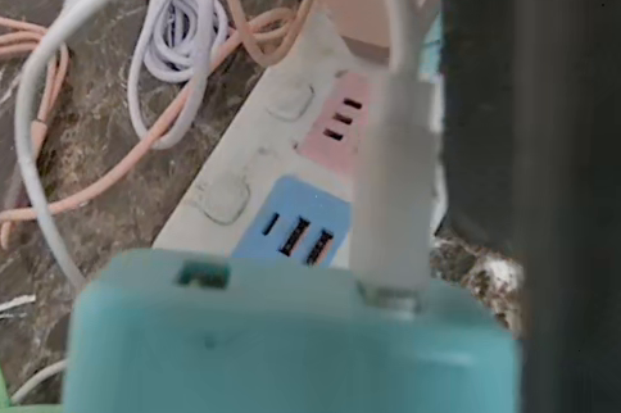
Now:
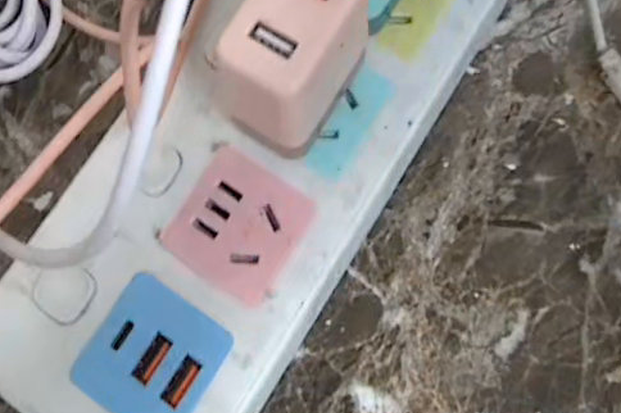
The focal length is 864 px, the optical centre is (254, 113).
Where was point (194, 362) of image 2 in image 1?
[327, 234]
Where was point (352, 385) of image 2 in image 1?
[487, 262]
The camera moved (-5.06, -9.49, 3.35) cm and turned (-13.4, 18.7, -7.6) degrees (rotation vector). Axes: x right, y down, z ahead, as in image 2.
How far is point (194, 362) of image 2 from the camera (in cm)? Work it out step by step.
Same point in image 1: (327, 234)
Lens distortion: small, but non-square pixels can throw off triangulation
Depth by eye ≈ 23.6 cm
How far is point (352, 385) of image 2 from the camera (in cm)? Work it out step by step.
Same point in image 1: (487, 262)
Lens distortion: small, but non-square pixels can throw off triangulation
Depth by eye ≈ 25.8 cm
